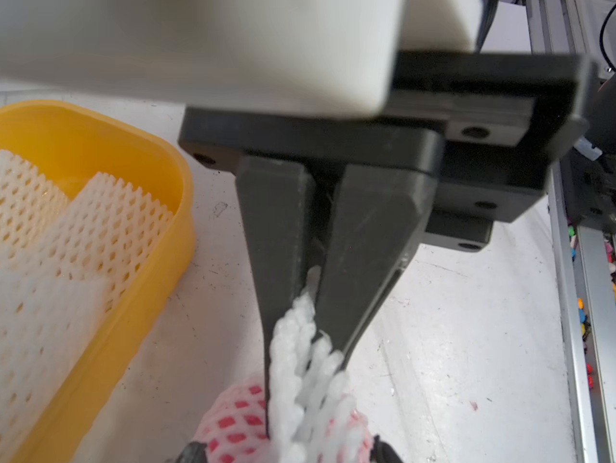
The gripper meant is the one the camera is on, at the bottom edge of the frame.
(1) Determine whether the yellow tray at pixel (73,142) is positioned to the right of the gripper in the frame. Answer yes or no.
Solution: No.
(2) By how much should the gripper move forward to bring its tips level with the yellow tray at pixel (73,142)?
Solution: 19.4 cm.
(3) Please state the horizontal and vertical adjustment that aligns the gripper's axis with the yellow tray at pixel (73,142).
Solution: 16.2 cm to the left, 6.2 cm up.
